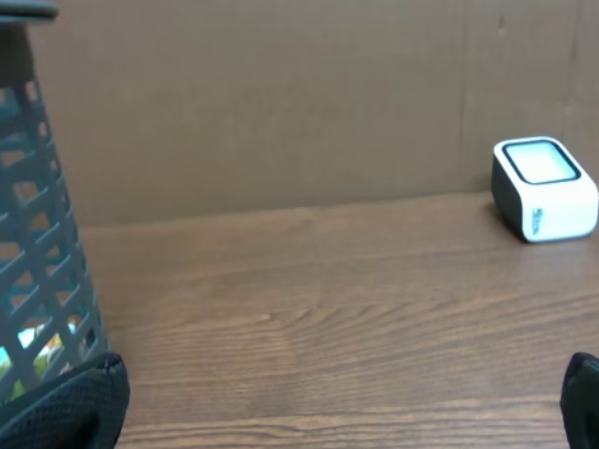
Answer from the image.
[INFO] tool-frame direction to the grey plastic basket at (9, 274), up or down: Down
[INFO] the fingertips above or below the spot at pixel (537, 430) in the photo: Above
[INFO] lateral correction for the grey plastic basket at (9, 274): Left
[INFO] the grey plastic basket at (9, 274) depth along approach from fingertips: 10.6 centimetres
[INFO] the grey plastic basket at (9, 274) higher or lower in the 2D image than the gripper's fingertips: Higher
